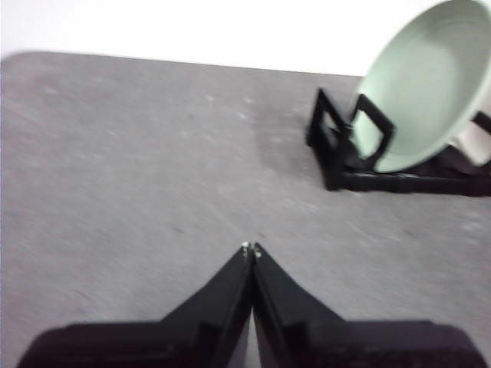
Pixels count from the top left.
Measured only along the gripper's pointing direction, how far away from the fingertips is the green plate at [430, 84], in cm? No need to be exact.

29

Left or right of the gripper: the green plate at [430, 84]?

right

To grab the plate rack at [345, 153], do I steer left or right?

right

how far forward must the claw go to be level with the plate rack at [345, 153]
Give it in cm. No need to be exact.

24

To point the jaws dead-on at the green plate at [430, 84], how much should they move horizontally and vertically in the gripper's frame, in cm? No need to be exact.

right by 20 and up by 4

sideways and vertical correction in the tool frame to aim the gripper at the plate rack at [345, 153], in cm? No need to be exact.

right by 10 and down by 3

